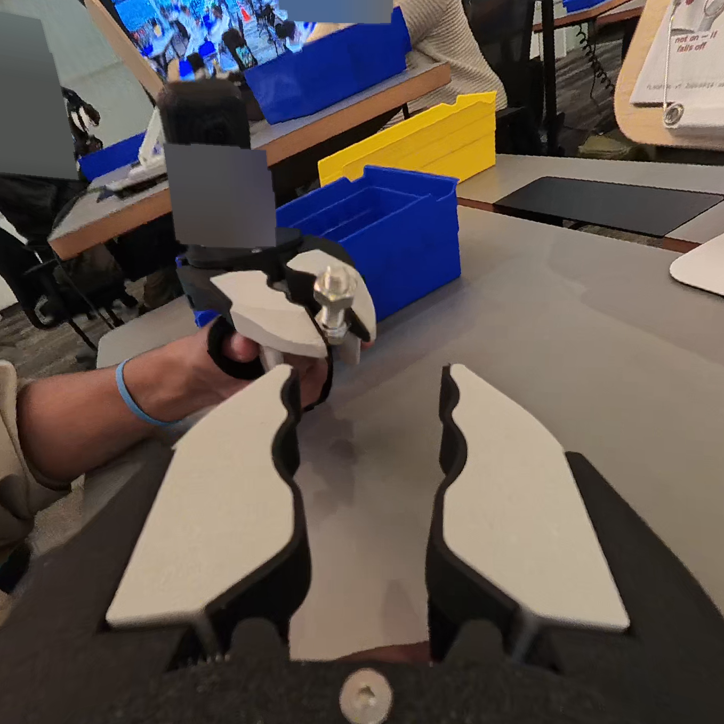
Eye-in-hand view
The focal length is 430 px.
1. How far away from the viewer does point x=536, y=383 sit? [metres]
About 0.325 m.
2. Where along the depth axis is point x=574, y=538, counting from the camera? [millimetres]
About 69 mm.
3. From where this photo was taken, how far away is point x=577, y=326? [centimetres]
About 36.2 cm.
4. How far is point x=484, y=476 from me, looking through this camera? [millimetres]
About 83 mm.
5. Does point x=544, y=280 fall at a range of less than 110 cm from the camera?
Yes.
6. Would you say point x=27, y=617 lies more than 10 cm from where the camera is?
No.
